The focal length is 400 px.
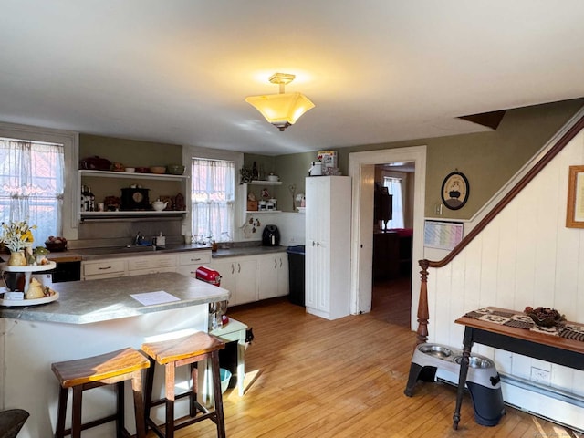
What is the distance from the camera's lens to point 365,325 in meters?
4.90

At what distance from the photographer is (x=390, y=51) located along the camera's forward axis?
6.65 ft

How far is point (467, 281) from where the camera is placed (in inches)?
128

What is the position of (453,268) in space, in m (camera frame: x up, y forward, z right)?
(-0.42, 3.33, 1.36)

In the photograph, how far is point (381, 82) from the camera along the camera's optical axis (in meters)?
2.54

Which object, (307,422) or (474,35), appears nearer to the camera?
(474,35)

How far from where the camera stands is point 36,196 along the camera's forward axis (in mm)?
4336

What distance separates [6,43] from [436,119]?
3.19 metres

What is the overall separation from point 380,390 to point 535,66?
8.36ft

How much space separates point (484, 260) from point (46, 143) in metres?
4.53

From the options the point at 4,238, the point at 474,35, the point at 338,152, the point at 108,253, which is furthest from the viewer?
the point at 338,152

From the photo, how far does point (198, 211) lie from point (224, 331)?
2.95m

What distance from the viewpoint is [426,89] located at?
2682 millimetres

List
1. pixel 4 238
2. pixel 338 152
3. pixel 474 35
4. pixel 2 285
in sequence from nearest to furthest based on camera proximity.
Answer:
pixel 474 35 → pixel 4 238 → pixel 2 285 → pixel 338 152

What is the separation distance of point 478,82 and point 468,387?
82.9 inches

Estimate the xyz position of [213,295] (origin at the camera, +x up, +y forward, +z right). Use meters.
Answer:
(-0.51, 2.68, -0.53)

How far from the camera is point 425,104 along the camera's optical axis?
3.07 metres

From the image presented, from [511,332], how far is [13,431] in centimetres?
270

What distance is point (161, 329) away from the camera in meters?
2.63

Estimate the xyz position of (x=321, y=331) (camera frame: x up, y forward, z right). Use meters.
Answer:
(-1.31, 4.62, 0.35)

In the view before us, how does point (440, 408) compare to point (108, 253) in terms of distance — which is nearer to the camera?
point (440, 408)

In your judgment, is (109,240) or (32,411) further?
(109,240)

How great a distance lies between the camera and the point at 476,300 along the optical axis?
10.5 feet
